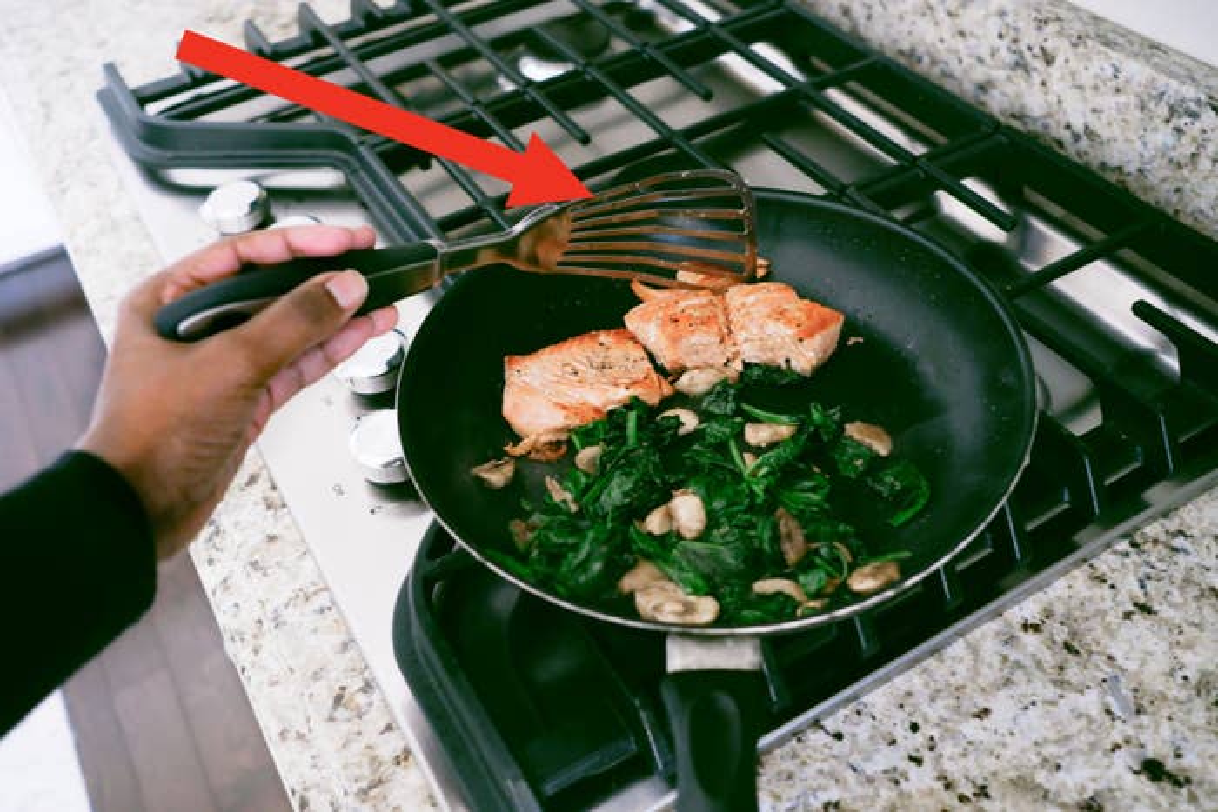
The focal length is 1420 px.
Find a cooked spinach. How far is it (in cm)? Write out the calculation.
Pixel: (728, 499)
Opposite edges: (526, 524), (926, 485)
Size in pixels = sqrt((926 - 526)^2 + (524 - 485)^2) = 402 px
Real size: about 17.9 cm
Depth = focal length * real size / size in pixels = 1420 * 17.9 / 402 = 63.2 cm
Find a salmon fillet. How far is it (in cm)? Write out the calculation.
Pixel: (576, 381)
Opposite edges: (503, 400), (649, 364)
Size in pixels = sqrt((649 - 503)^2 + (400 - 364)^2) = 150 px
Real size: about 7.3 cm
Depth = focal length * real size / size in pixels = 1420 * 7.3 / 150 = 69.1 cm
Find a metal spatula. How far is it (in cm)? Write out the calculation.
Pixel: (536, 242)
Opposite edges: (160, 310), (750, 216)
Size in pixels = sqrt((750 - 160)^2 + (310 - 216)^2) = 597 px
Real size: about 28.6 cm
Depth = focal length * real size / size in pixels = 1420 * 28.6 / 597 = 68.0 cm
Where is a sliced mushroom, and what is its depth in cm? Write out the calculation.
Pixel: (675, 605)
Opposite edges: (635, 599), (717, 612)
Size in pixels = sqrt((717 - 635)^2 + (612 - 599)^2) = 83 px
Real size: about 3.3 cm
Depth = focal length * real size / size in pixels = 1420 * 3.3 / 83 = 56.5 cm
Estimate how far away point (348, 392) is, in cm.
68.3
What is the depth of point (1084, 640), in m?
0.572
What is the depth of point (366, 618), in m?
0.592
